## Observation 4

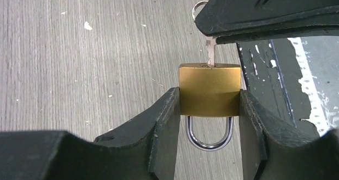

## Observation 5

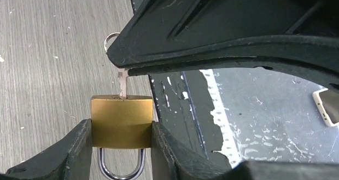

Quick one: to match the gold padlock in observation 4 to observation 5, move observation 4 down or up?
down
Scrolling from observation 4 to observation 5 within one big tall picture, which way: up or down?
up
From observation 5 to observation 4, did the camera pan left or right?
left
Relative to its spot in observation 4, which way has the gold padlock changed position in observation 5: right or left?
left
